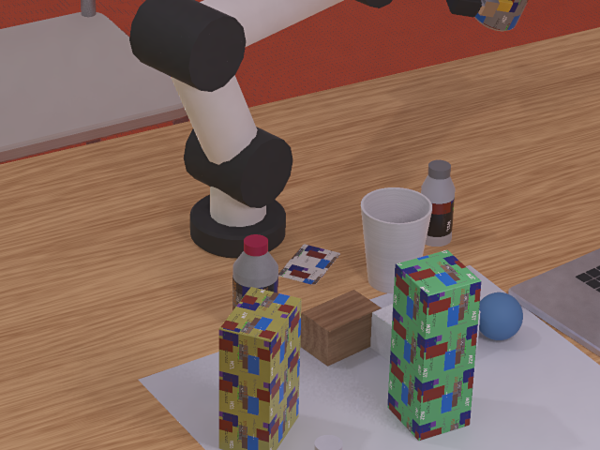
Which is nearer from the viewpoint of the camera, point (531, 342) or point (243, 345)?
point (243, 345)

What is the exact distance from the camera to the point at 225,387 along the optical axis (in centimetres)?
225.5

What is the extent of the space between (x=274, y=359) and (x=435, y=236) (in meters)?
0.520

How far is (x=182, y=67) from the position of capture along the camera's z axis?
2.431m

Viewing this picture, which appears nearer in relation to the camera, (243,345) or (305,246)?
(243,345)

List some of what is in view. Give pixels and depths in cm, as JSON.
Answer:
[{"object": "cup", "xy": [393, 232], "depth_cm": 252.5}, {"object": "block", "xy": [337, 327], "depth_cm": 242.8}]

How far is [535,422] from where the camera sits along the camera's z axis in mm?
2360

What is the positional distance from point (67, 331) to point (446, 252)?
51.2 cm

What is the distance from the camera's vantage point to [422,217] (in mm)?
2532

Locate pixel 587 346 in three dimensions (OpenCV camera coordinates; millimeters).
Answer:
(356, 150, 2486)

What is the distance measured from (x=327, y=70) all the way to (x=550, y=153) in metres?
1.688

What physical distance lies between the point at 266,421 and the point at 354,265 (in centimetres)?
43.6

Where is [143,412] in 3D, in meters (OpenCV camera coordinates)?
(-0.184, 0.220, 2.362)

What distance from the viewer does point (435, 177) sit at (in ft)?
8.669

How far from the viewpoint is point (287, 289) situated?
102.07 inches

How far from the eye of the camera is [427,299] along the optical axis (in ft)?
7.286

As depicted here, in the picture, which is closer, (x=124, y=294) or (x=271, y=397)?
(x=271, y=397)

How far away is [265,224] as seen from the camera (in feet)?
8.730
